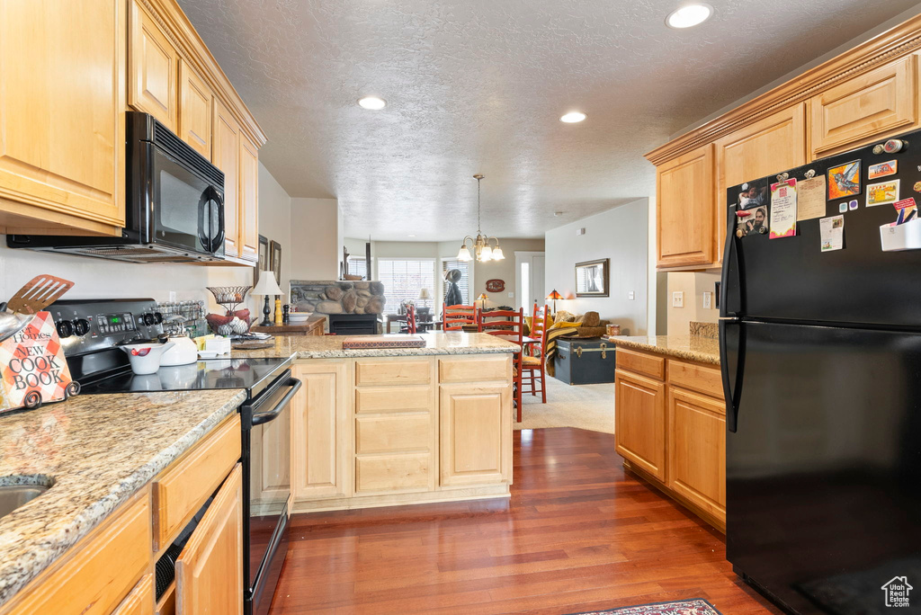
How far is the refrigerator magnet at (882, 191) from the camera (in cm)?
135.1
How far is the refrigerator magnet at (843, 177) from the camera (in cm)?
146.6
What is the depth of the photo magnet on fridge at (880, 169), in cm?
135.4
